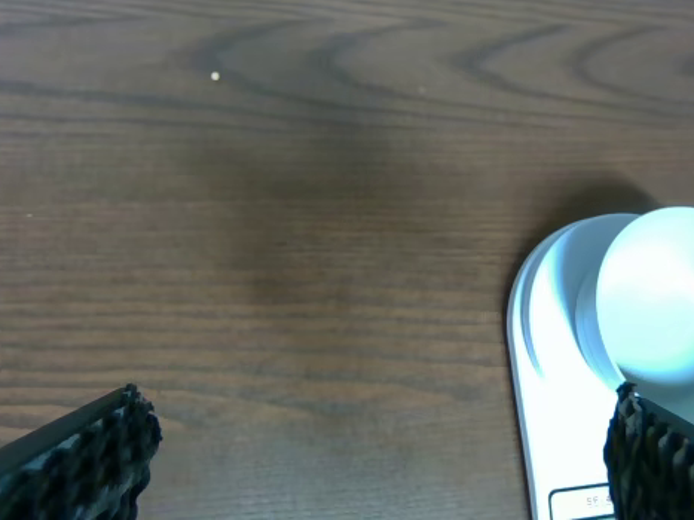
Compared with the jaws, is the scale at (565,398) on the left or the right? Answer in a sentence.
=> The lateral correction needed for the scale is to the right.
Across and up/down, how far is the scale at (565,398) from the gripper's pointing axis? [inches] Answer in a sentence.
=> Aligning the claw with the scale at (565,398) in the end effector's frame takes 4.1 inches to the right and 5.0 inches down.
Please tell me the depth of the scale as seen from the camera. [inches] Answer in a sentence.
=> In this image, the depth of the scale is roughly 11.0 inches.
